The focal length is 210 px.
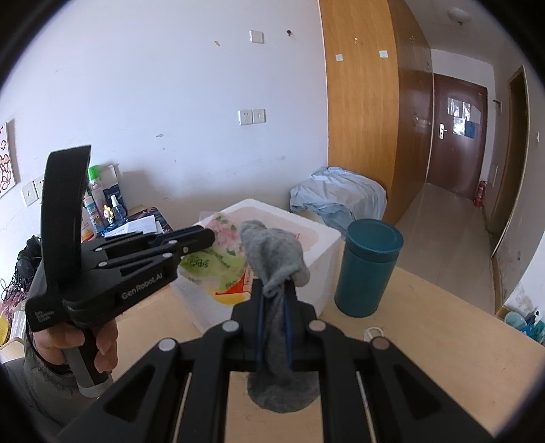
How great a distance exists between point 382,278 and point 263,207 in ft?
0.672

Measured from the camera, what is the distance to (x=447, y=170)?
98.07 inches

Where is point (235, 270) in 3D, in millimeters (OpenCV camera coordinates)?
(-35, 36, 193)

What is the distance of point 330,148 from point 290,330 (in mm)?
1740

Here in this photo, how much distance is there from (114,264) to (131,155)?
85.1cm

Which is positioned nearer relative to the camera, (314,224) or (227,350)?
(227,350)

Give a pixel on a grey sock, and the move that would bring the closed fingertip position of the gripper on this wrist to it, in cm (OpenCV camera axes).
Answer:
(273, 252), offset (-0.1, -2.4, -0.5)

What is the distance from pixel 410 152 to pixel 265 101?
136.7 centimetres

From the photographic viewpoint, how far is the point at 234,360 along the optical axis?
66mm

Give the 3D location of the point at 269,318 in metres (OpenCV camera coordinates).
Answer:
(-0.001, 0.043, 0.097)

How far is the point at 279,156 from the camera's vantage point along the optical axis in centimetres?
128.4

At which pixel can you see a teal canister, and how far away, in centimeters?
(368, 266), 25.6 centimeters

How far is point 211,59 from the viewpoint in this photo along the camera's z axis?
73.1cm

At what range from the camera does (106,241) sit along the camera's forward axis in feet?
0.495

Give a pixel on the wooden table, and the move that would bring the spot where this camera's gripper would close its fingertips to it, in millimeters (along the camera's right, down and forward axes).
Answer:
(426, 307), offset (287, 105, 166)

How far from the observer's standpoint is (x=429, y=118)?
2.022 meters

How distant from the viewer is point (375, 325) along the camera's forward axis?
0.953ft

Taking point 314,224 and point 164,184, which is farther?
point 164,184

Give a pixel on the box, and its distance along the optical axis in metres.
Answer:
(320, 245), 0.225 metres

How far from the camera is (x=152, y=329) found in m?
0.304

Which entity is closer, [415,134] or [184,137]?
[184,137]

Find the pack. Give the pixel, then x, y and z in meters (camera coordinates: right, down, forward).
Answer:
(218, 259), at (-0.052, 0.026, 0.194)
